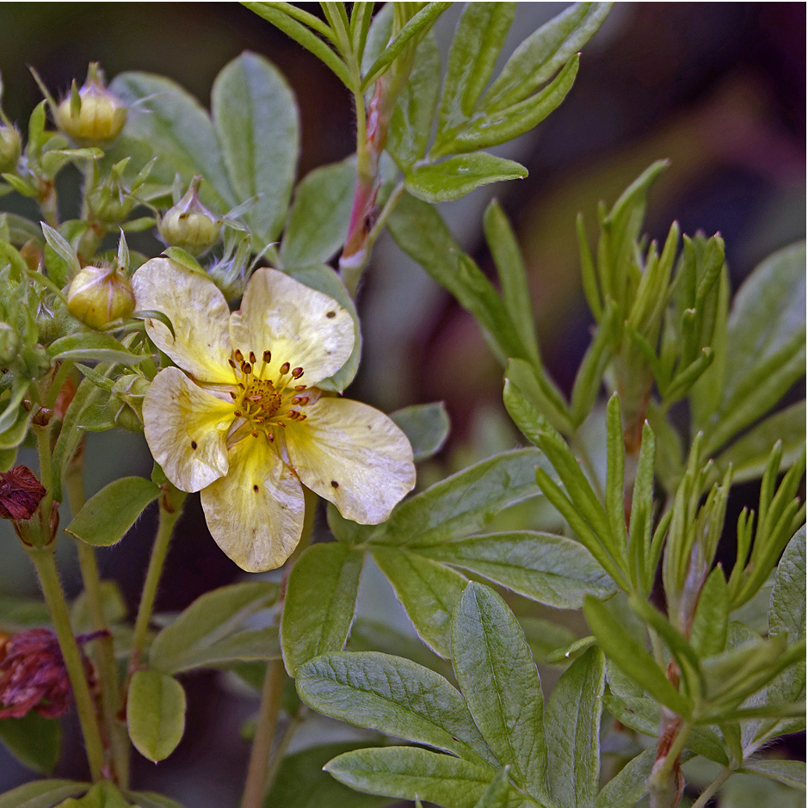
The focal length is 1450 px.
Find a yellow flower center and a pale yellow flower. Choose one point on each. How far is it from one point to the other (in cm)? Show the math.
Yellow flower center: at (268, 391), depth: about 14.4 cm
Pale yellow flower: at (262, 411), depth: about 14.4 cm
Gap across the image: about 0.2 cm
Depth gap = 14.4 - 14.4 = 0.0 cm
Straight-line distance = sqrt(gap across the image^2 + depth gap^2) = sqrt(0.2^2 + 0.0^2) = 0.2 cm
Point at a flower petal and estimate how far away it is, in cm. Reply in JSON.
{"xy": [255, 507], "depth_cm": 13.9}
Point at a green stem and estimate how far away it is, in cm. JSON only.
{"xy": [105, 640], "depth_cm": 15.3}
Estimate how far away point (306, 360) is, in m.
0.15
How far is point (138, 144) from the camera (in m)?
0.17
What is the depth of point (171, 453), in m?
0.13
